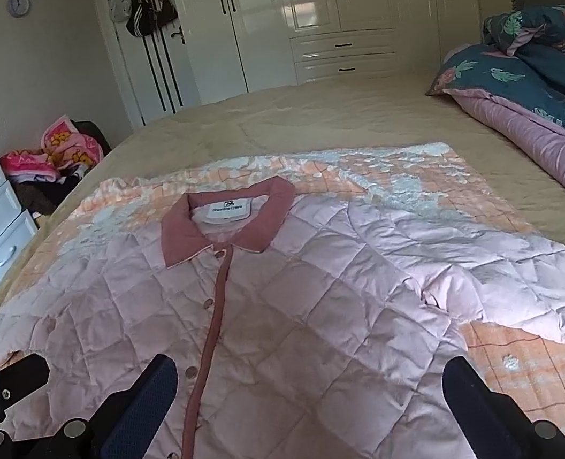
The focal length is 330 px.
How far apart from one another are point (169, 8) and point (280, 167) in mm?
2811

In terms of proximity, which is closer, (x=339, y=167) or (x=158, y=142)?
(x=339, y=167)

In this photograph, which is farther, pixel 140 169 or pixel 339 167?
pixel 140 169

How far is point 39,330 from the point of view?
39.2 centimetres

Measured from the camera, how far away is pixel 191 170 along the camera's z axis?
773 millimetres

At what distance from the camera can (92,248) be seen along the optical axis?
621 mm

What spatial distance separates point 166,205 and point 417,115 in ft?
2.593

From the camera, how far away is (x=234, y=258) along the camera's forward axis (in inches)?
18.10

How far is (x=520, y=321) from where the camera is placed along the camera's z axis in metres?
0.257

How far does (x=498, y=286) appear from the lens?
0.913 ft

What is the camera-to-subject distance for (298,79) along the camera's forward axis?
245.7 cm

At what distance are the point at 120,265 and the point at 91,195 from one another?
0.405 meters

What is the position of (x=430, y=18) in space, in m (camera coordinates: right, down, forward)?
(1.124, -1.744, 2.052)

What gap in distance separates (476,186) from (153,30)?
125.34 inches

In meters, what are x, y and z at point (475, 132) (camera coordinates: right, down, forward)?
(0.525, -0.286, 0.775)

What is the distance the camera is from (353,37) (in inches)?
87.72

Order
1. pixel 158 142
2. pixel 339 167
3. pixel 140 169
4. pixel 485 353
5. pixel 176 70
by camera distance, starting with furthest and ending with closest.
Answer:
pixel 176 70 → pixel 158 142 → pixel 140 169 → pixel 339 167 → pixel 485 353
